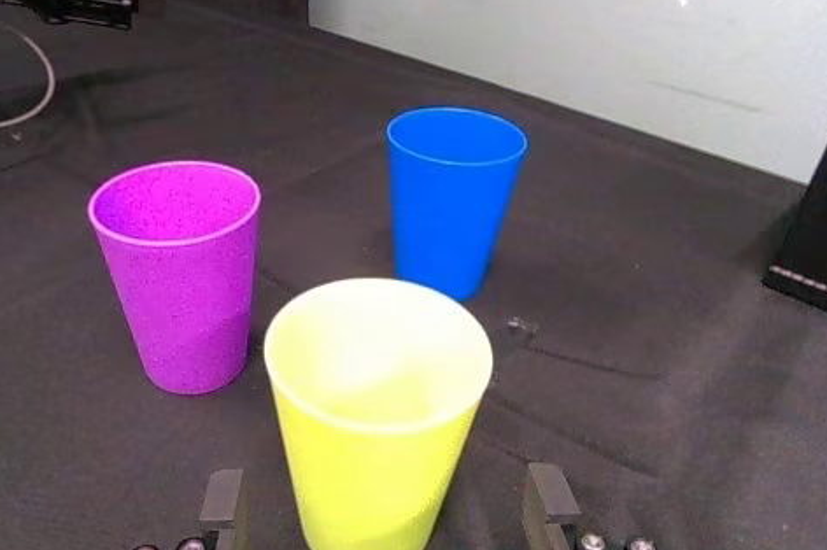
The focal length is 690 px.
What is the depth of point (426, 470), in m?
0.18
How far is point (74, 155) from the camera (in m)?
0.47
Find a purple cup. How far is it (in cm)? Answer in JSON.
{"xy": [172, 223], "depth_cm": 29.4}
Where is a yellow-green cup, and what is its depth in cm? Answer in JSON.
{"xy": [379, 365], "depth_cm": 22.7}
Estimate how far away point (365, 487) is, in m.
0.18
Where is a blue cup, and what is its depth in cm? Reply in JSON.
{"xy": [449, 246], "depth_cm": 31.9}
